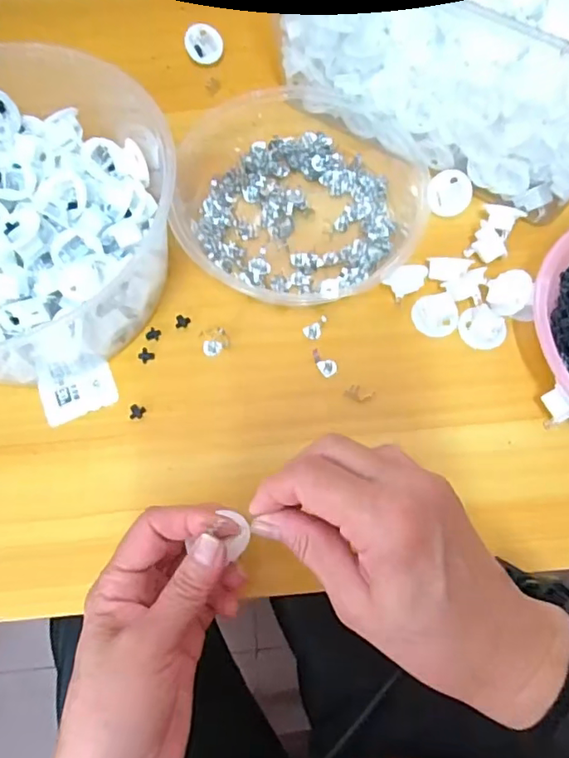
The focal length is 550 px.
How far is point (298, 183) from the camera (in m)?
0.40
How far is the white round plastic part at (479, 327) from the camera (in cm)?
38.8
